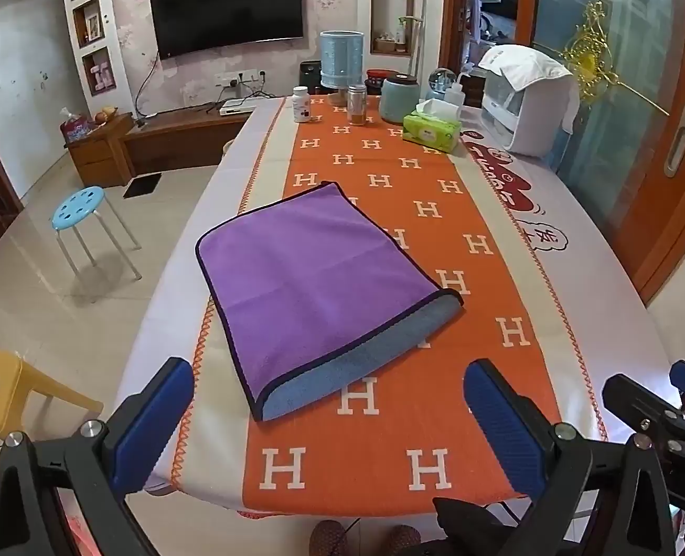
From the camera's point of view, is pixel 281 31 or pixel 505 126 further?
pixel 281 31

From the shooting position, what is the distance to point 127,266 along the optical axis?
4.865ft

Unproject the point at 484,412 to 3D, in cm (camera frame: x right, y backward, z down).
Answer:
(4.9, -9.6, 4.6)

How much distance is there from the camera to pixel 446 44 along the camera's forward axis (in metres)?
1.380

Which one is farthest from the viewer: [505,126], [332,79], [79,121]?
[79,121]

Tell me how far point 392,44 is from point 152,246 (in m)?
2.052

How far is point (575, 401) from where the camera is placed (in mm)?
325

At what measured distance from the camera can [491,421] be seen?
90 millimetres

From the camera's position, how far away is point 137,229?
168.8 centimetres

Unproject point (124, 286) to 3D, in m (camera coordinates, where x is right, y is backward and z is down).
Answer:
(-1.122, -1.391, 0.053)

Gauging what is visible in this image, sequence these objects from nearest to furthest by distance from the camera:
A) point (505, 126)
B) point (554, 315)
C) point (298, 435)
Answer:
point (298, 435), point (554, 315), point (505, 126)

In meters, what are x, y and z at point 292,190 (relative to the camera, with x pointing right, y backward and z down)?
(-0.096, -0.606, -0.170)

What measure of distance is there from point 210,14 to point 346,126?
5.960 feet

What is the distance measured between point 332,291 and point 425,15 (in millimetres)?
2129

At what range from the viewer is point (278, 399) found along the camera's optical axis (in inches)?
12.55

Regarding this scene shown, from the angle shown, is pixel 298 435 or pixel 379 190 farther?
pixel 379 190

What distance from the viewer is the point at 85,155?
1.784 meters

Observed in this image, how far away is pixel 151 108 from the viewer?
2068 mm

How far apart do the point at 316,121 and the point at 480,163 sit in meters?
0.469

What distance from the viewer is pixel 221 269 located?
0.461 meters

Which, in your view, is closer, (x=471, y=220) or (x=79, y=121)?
(x=471, y=220)

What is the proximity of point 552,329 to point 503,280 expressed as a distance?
11.2 centimetres

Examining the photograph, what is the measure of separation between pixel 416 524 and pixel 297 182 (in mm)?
1045
